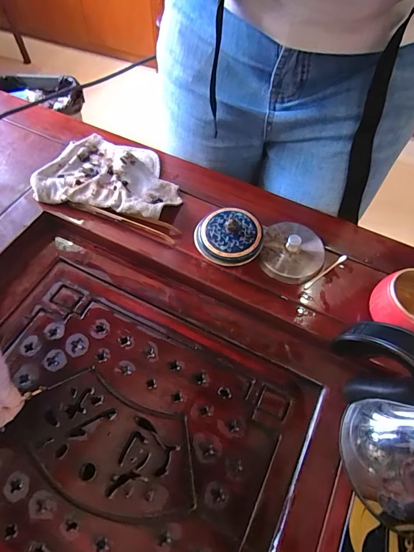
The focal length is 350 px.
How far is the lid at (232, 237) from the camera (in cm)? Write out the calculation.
Opposite edges: (193, 237), (263, 237)
Physical span ~ 8.2 cm
Span in the image = 263 - 193 = 70 px
Depth = focal length * physical span / span in the image = 350 * 8.2 / 70 = 41.0 cm
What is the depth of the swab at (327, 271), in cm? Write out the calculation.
Opposite edges: (302, 290), (346, 255)
Physical span ~ 6.8 cm
Span in the image = sqrt((346 - 302)**2 + (290 - 255)**2) = 56 px
Depth = focal length * physical span / span in the image = 350 * 6.8 / 56 = 42.5 cm
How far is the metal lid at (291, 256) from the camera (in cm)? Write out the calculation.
Opposite edges: (259, 254), (325, 254)
Physical span ~ 8.0 cm
Span in the image = 325 - 259 = 66 px
Depth = focal length * physical span / span in the image = 350 * 8.0 / 66 = 42.4 cm
